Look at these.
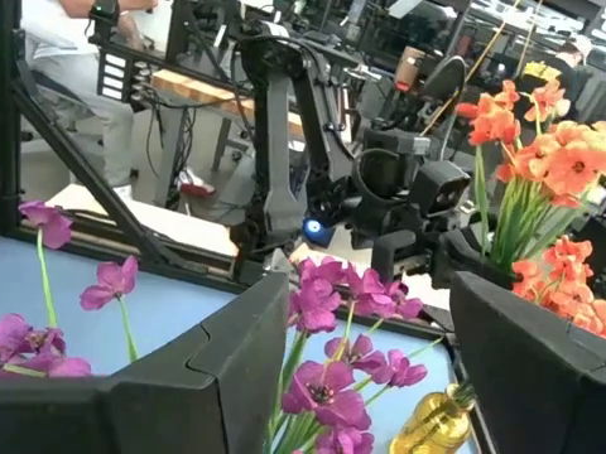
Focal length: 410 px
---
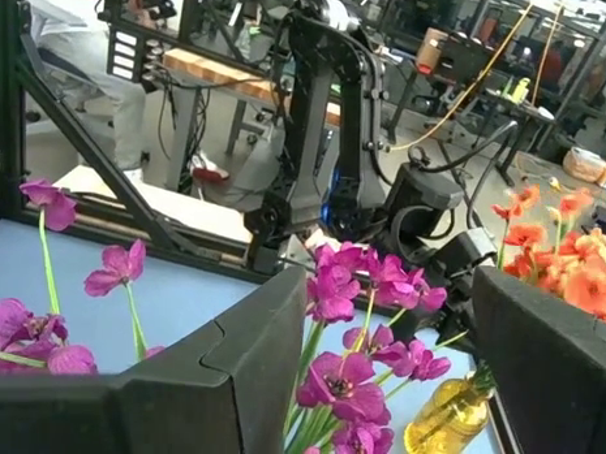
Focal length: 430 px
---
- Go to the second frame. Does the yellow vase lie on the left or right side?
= right
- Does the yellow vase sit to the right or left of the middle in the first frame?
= right
